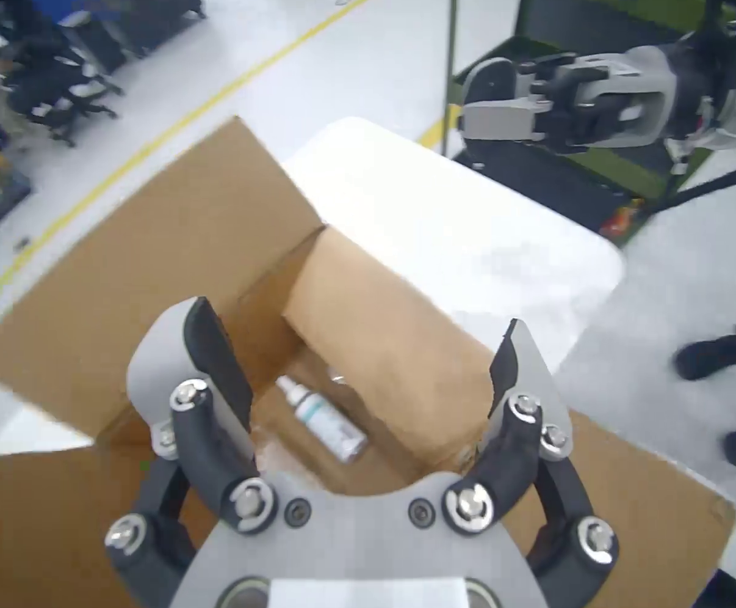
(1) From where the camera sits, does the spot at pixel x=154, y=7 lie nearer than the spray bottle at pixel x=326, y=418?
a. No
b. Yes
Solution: a
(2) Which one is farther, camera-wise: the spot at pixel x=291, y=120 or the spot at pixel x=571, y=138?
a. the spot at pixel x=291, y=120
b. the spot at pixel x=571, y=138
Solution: a
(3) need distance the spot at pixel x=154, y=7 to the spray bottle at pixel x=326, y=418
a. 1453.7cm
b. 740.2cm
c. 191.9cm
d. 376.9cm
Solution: d
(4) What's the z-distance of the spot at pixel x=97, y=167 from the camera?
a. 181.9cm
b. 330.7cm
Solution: a
